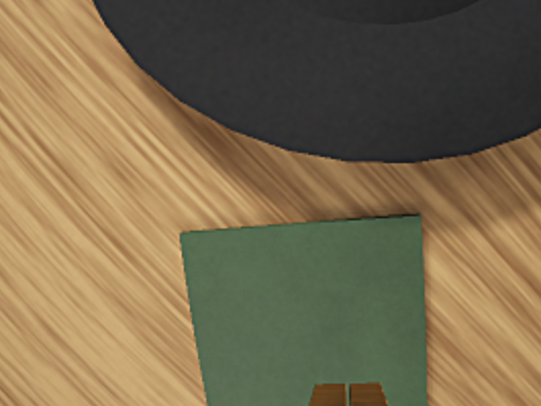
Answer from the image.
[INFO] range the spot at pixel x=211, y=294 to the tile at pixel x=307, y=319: 4.1 centimeters
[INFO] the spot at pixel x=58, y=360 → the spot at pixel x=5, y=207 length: 7.8 centimeters
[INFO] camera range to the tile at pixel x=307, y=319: 21.2 centimeters
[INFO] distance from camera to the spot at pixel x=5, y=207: 23.1 centimeters
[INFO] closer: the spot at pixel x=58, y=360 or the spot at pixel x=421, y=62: the spot at pixel x=421, y=62
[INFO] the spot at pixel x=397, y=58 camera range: 18.9 centimeters
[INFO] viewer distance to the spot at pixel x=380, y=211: 20.6 centimeters
